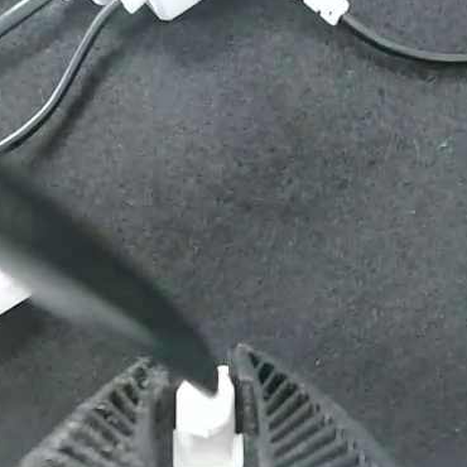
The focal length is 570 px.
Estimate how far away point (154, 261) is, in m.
0.181
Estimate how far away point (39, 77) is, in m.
0.196
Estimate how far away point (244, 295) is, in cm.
17.7
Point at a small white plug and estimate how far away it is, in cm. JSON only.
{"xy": [205, 442], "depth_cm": 11.9}
